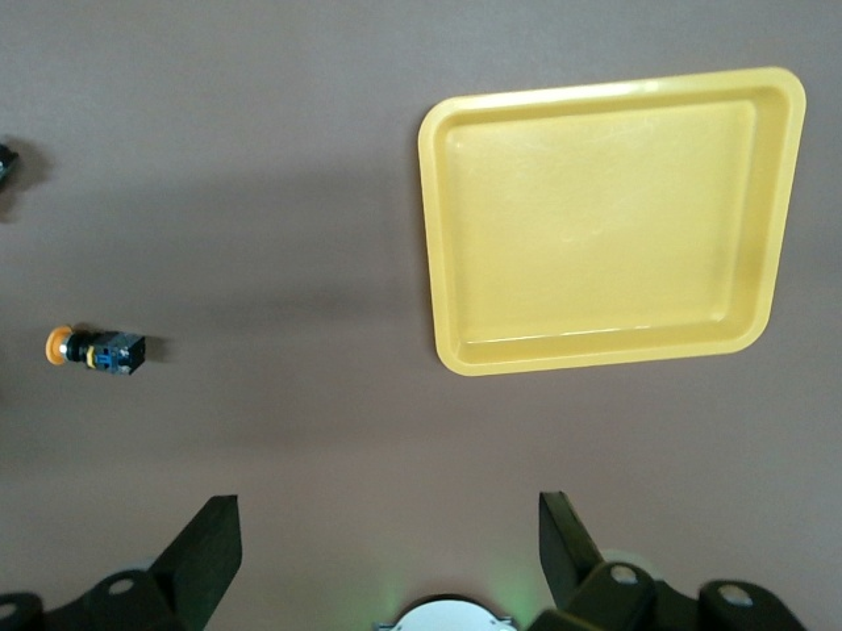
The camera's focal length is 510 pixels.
In reality, the yellow tray is 33.1cm wide.
The estimated depth of the yellow tray from the camera is 48.9cm.
